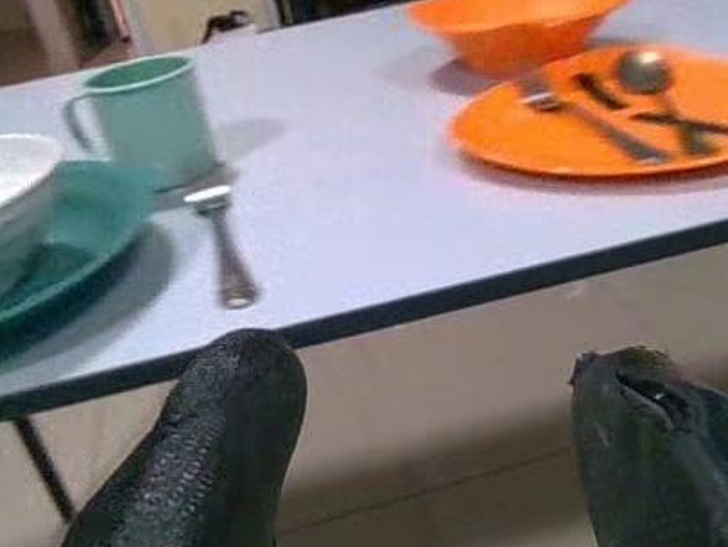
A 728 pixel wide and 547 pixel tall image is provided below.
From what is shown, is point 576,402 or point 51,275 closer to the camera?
point 576,402

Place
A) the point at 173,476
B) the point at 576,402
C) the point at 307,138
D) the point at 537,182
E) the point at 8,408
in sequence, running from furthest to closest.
the point at 307,138 → the point at 537,182 → the point at 8,408 → the point at 576,402 → the point at 173,476

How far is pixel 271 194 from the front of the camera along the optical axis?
495 millimetres

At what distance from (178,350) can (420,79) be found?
0.401 m

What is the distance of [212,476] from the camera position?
2.61 inches

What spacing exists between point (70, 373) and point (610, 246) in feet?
0.896

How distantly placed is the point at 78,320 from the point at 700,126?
0.395m

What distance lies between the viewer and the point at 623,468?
0.081 meters

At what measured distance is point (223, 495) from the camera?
6.5 cm

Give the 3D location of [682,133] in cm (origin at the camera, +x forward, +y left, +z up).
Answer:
(46.6, -20.2, 8.9)

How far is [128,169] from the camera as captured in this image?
0.468 m

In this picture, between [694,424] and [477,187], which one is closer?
[694,424]

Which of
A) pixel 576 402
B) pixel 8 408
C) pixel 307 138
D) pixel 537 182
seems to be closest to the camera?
pixel 576 402

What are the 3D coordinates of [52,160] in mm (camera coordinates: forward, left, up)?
(401, 169, 61)

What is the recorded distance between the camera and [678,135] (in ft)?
1.524

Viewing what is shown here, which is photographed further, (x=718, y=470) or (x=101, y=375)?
(x=101, y=375)

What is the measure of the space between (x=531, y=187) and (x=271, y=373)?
377 mm

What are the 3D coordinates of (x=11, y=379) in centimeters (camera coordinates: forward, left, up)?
(34.8, 16.8, -5.1)

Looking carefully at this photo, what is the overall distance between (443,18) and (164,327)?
44.4 centimetres

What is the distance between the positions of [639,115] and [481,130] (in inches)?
4.26

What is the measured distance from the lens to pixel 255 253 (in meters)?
0.427

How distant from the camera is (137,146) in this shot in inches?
19.85

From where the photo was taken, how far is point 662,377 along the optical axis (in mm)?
80
